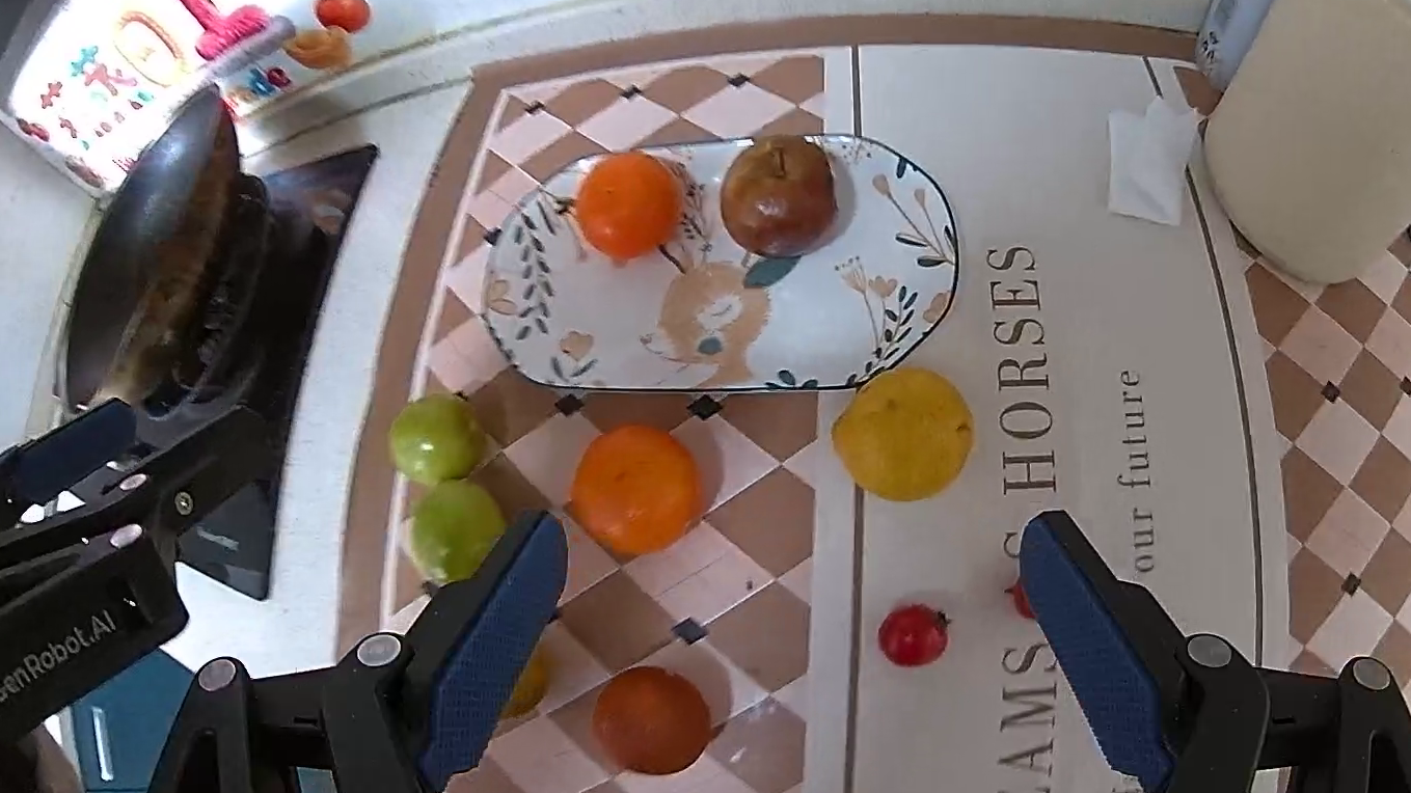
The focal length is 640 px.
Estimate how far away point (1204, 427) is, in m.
0.302
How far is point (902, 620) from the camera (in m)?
0.272
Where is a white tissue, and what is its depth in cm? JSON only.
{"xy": [1148, 159], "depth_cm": 34.8}
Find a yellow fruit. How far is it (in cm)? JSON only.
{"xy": [903, 434], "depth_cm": 26.8}
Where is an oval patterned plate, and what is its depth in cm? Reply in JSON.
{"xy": [611, 345], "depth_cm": 35.8}
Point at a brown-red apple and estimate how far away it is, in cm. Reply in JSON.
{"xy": [776, 196], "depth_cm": 31.8}
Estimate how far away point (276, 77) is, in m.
0.459
